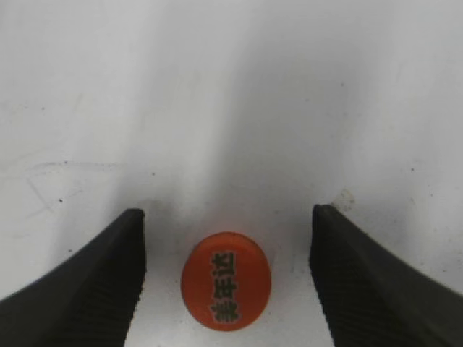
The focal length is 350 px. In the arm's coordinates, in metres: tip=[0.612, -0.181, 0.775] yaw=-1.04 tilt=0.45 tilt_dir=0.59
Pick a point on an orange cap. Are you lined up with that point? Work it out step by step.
Orange cap: pixel (226, 290)
Where the gripper would land: (229, 234)
Offset right in the picture ≈ -0.002 m
Offset up in the picture ≈ -0.016 m
Picture right, in the arm's axes = (cos(yaw), sin(yaw)) = (cos(-1.04), sin(-1.04)) = (0.506, -0.862)
Picture up, in the arm's axes = (-sin(yaw), cos(yaw)) = (0.862, 0.506)
Move = offset right × picture right + offset up × picture up = -0.002 × (0.506, -0.862) + (-0.016) × (0.862, 0.506) = (-0.015, -0.006) m
Goal = tip + move = (0.612, -0.181) + (-0.015, -0.006) = (0.597, -0.187) m
Length of the move = √((-0.015)² + (-0.006)²) = 0.016 m
Lined up (within 0.02 m)? 0.016 < 0.02, so yes
